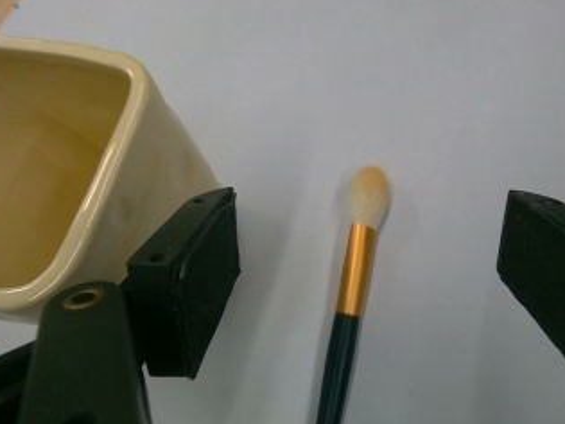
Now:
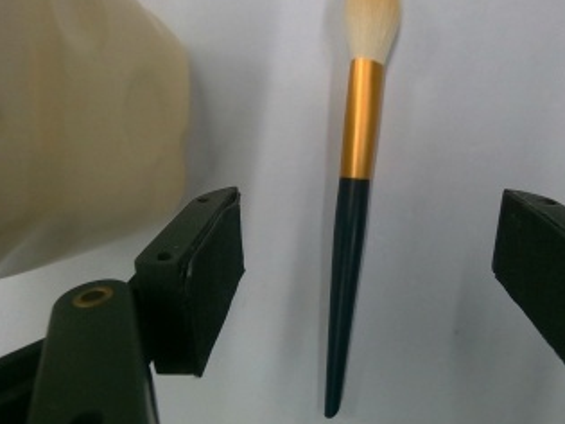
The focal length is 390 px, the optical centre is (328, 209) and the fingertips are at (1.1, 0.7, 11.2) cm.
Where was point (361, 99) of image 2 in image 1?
[357, 253]
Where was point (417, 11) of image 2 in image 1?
[403, 198]
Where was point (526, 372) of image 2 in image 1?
out of view
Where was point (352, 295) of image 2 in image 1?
out of view
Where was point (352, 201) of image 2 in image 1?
[343, 333]
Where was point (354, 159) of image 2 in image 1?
[348, 297]
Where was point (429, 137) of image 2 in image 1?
[411, 290]
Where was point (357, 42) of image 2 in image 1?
[357, 212]
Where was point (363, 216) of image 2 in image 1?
[352, 345]
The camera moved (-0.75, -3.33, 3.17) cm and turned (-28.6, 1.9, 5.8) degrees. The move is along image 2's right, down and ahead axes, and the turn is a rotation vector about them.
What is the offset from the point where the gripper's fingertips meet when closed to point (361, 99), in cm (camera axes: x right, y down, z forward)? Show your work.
In image 1: (357, 253)
Lens distortion: small
With the camera's turn undone = (357, 253) rotated by (28.6, -1.9, -5.8) degrees = (340, 48)
Parallax in y = 48 − 99 = -51 px
Pixels from centre = 48 − 209 = -161 px
Depth = (focal length × move down − pixels from centre × move ahead) / parallax = (390 × (-3.33) − (-161) × 3.17) / (-51) = (-1298.7 − (-510.37)) / (-51) = -788.33 / (-51) = 15.5 cm
Right of the camera = (x − centre x) × depth / focal length = (361 − 328) × 15.5 / 390 = 1.3 cm
Down from the camera = (y − centre y) × depth / focal length = (99 − 209) × 15.5 / 390 = -4.4 cm
Offset = (right, down, depth) − fingertips = (1.3, -4.4, 15.5) − (1.1, 0.7, 11.2) = (0.2, -5.1, 4.3) cm
If I closed now, would that point be between the fingertips? no
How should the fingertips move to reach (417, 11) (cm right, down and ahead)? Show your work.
In image 1: (403, 198)
Lens distortion: small
With the camera's turn undone = (403, 198) rotated by (28.6, -1.9, -5.8) degrees = (388, -26)
Parallax in y = -26 − 11 = -37 px
Pixels from centre = -26 − 209 = -235 px
Depth = (focal length × move down − pixels from centre × move ahead) / parallax = (390 × (-3.33) − (-235) × 3.17) / (-37) = (-1298.7 − (-744.95)) / (-37) = -553.75 / (-37) = 15.0 cm
Right of the camera = (x − centre x) × depth / focal length = (417 − 328) × 15.0 / 390 = 3.4 cm
Down from the camera = (y − centre y) × depth / focal length = (11 − 209) × 15.0 / 390 = -7.6 cm
Offset = (right, down, depth) − fingertips = (3.4, -7.6, 15.0) − (1.1, 0.7, 11.2) = (2.3, -8.3, 3.8) cm
If I closed now, would that point be between the fingertips? no
